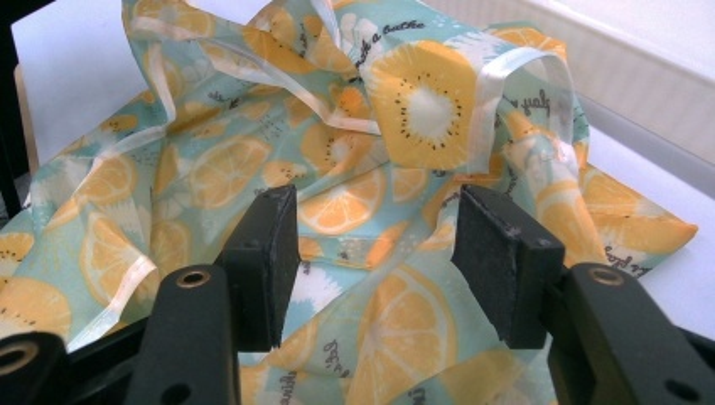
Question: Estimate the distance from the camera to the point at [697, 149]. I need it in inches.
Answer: The point at [697, 149] sits about 6.1 in away.

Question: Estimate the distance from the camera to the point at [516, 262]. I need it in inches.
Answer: The point at [516, 262] sits about 2.9 in away.

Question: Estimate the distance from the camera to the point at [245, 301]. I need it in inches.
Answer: The point at [245, 301] sits about 2.9 in away.

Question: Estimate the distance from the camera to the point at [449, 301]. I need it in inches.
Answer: The point at [449, 301] sits about 4.2 in away.

